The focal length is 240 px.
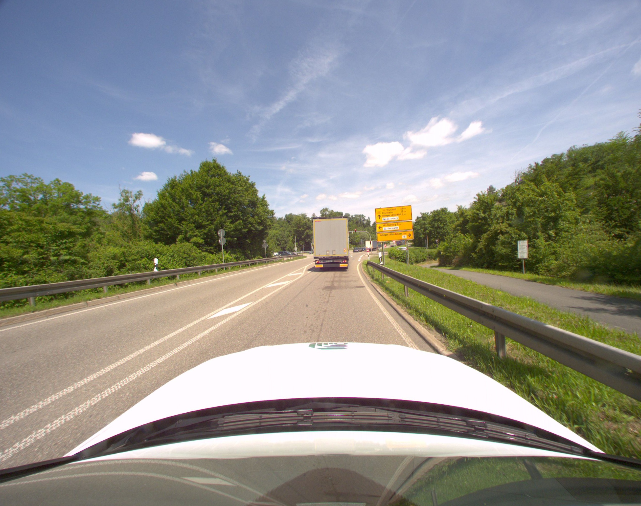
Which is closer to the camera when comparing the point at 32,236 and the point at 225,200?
the point at 32,236

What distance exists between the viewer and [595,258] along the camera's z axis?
8820 millimetres

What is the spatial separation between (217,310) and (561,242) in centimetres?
1700

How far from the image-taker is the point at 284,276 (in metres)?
15.0

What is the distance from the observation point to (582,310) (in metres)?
5.16

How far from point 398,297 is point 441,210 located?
77.6m

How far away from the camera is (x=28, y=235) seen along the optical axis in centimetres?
908

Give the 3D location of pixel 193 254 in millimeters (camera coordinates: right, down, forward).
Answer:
(-10127, 245, 18431)

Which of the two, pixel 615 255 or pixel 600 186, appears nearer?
pixel 615 255

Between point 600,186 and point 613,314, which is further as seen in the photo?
point 600,186

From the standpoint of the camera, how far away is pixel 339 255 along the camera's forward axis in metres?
17.0

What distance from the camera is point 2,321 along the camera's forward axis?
5188 millimetres

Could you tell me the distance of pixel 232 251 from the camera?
24875mm

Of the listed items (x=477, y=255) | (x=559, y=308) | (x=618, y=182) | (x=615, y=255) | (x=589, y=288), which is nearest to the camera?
(x=559, y=308)

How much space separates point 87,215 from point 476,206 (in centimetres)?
3690

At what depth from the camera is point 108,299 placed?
7.69 metres

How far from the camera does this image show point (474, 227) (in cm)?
2114

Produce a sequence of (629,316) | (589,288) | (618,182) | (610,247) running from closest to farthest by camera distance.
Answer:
(629,316)
(589,288)
(610,247)
(618,182)

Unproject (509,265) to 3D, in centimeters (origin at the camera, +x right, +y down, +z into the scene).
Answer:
(1148, 84, 1492)

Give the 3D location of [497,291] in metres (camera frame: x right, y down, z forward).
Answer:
(5.21, 1.19, 7.22)

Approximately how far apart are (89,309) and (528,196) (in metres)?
20.9

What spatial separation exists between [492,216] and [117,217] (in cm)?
4820

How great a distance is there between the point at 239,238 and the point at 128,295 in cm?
1915
